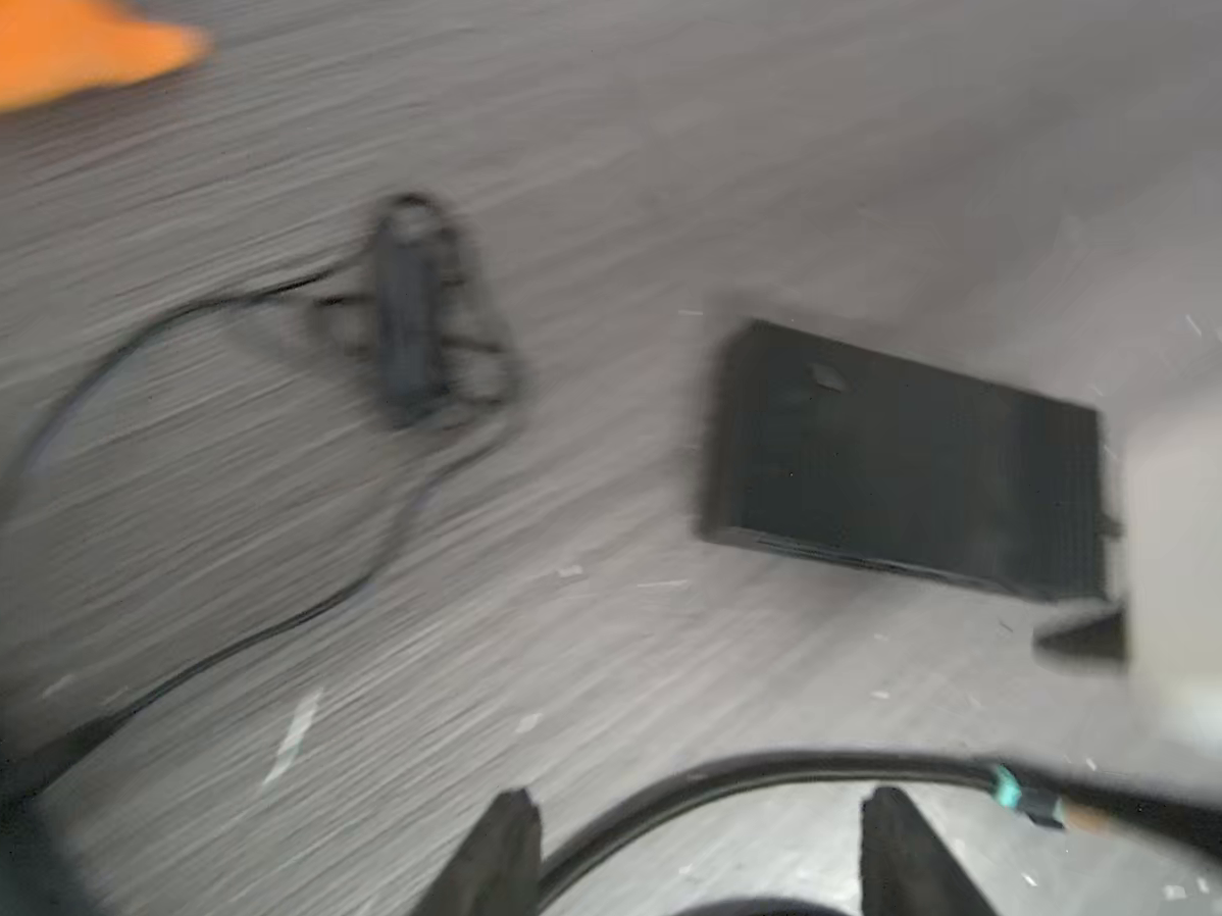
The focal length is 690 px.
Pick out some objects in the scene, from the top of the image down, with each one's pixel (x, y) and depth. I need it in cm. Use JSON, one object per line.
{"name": "black power adapter", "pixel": [411, 254], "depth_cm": 21.7}
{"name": "black rectangular box", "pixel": [821, 448], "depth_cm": 21.9}
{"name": "black cable", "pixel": [652, 807], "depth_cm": 20.6}

